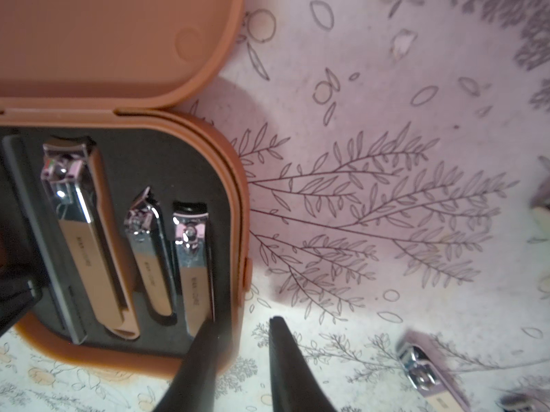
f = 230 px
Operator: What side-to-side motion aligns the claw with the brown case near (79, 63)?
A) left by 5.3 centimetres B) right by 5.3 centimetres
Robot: A)
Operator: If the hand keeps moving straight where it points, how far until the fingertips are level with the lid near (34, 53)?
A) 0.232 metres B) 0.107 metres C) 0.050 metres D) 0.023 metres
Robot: D)
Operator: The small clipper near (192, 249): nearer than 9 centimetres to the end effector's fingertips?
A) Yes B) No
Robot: A)
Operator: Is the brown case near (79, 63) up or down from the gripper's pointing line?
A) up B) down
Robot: A)
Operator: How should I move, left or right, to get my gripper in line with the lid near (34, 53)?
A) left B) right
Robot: A)
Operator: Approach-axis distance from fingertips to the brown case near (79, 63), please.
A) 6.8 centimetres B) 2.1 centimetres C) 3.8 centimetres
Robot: B)
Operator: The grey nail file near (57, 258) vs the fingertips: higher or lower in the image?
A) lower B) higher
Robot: B)
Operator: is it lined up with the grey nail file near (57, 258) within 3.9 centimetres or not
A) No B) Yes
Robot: A)
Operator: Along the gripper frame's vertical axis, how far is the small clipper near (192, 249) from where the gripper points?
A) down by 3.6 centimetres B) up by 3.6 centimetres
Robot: B)
